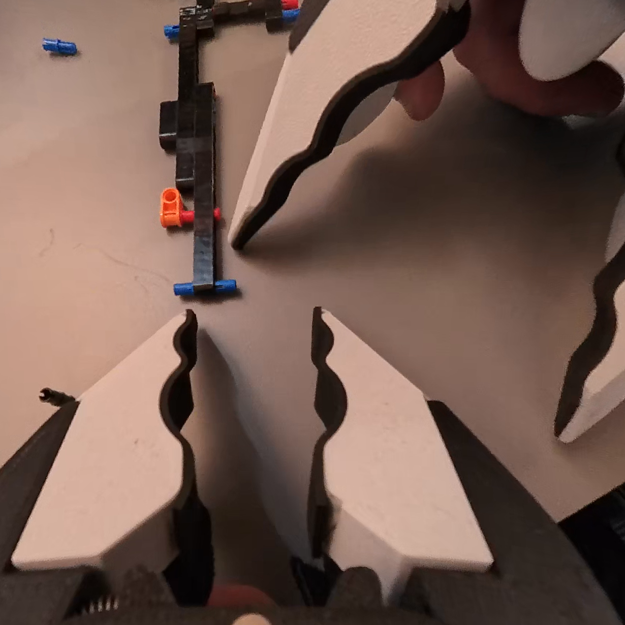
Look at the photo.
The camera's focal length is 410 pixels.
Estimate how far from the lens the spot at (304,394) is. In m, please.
roughly 0.15m
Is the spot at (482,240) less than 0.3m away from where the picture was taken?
yes
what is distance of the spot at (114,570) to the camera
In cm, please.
roughly 5cm
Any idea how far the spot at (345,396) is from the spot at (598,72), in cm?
roughly 14cm
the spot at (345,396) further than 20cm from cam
no
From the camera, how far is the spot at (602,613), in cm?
roughly 6cm
